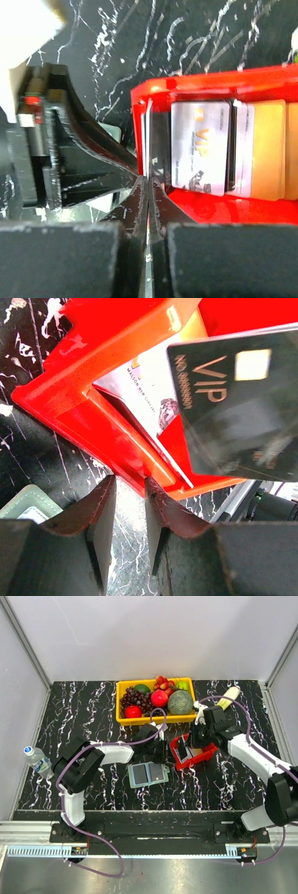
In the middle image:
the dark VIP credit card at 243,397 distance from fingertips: 8 centimetres.
